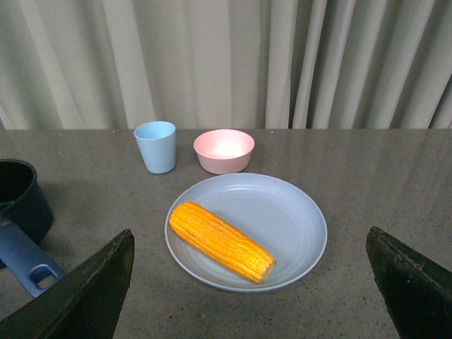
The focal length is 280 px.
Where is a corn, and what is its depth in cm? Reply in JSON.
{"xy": [196, 225], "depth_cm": 37.6}
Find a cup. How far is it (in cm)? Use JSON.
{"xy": [162, 150], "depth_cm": 52.6}
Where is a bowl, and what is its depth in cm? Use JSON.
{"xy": [223, 150], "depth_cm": 61.4}
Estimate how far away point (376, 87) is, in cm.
69.3
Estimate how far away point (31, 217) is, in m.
0.393
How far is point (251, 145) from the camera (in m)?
0.564
